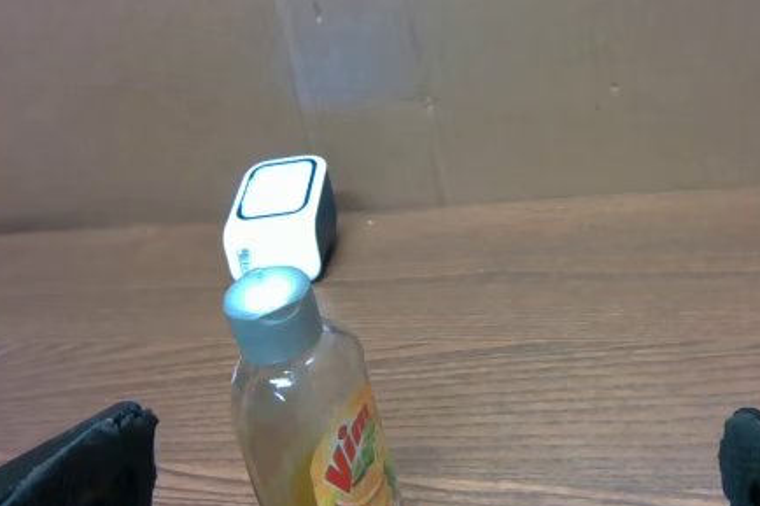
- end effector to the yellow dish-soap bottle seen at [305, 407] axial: 9 cm
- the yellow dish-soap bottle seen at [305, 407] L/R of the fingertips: left
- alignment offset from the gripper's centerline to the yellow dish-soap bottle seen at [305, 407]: left 5 cm, then down 8 cm
